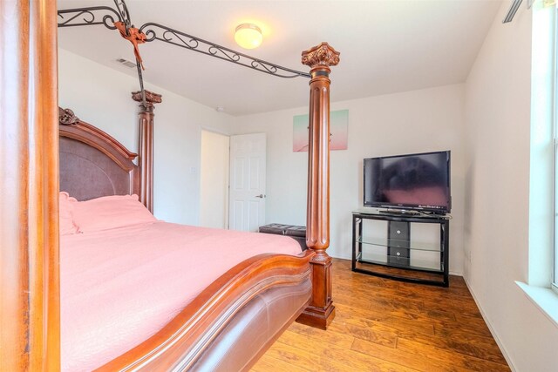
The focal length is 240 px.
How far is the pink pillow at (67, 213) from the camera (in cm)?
187.8
